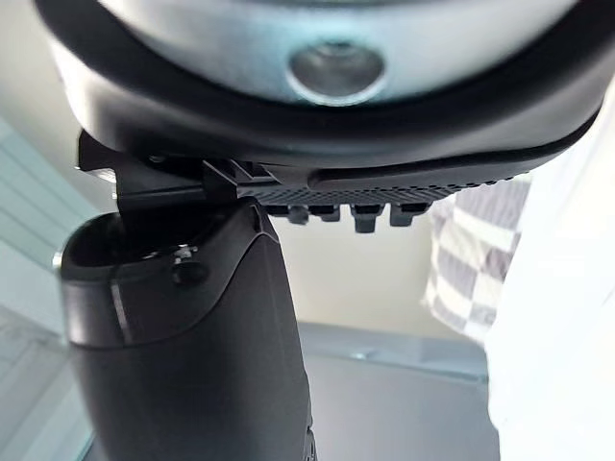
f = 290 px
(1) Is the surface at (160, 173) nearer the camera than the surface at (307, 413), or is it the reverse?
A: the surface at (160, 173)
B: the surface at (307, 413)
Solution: A
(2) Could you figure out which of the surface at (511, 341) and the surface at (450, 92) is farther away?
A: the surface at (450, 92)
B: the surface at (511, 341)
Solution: B
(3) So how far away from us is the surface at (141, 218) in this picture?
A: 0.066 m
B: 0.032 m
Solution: A
